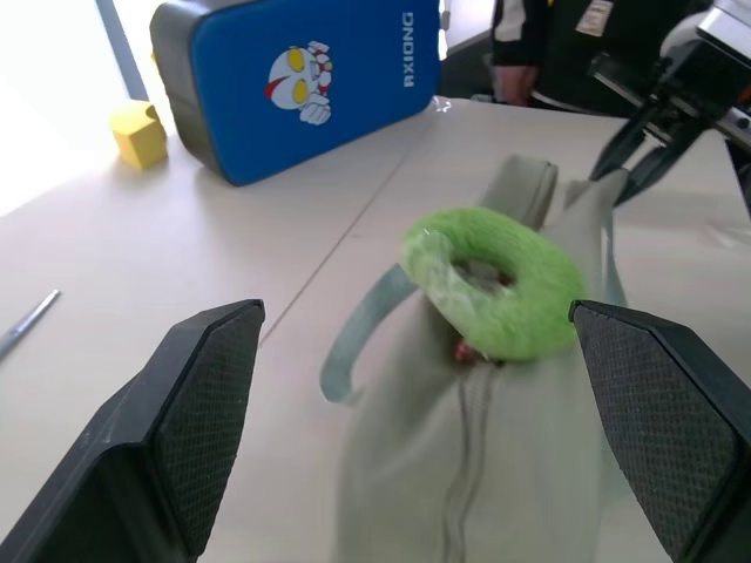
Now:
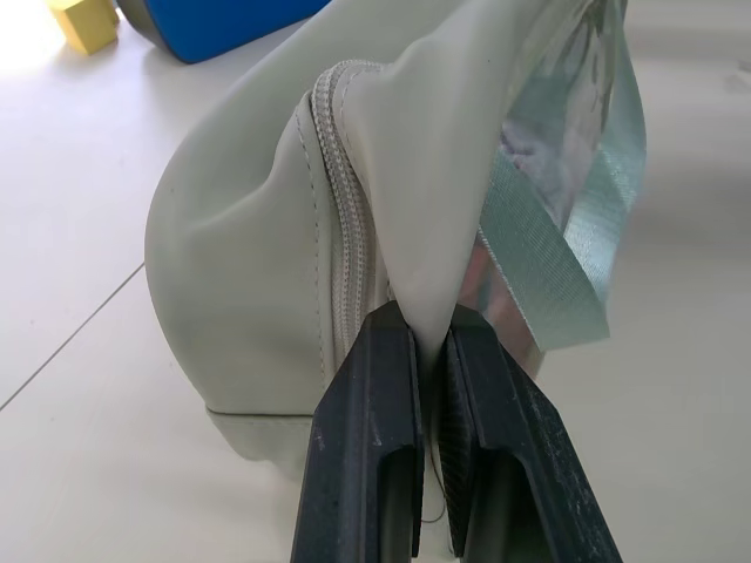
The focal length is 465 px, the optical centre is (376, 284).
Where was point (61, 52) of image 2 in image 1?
[115, 164]
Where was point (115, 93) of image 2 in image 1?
[173, 210]
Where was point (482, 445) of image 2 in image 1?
on the gripper
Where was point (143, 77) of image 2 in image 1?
[197, 196]
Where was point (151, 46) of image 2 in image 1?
[201, 165]
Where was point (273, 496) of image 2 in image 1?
out of view
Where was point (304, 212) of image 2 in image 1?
[482, 432]
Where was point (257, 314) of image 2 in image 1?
[443, 492]
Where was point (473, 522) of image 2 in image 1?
on the gripper
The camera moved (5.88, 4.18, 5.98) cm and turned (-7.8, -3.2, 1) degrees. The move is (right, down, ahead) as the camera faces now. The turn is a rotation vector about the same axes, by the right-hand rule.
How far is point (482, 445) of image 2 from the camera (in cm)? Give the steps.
Same point in image 1: it moves with the camera, so can't triangulate
Estimated depth ≈ 6.0 cm
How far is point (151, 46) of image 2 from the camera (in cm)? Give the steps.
Same point in image 1: (201, 165)
Lens distortion: small
With the camera's turn undone = (201, 165) rotated by (7.8, 3.2, -1) degrees = (220, 101)
Disparity in x = 220 − 151 = 69 px
Pixels from centre = 220 − 376 = -156 px
Depth = (focal length × move right − pixels from centre × move ahead) ÷ disparity = (465 × 5.88 − (-156) × 5.98) ÷ 69 = (2734.2 − (-932.88)) ÷ 69 = 3667.08 ÷ 69 = 53.1 cm
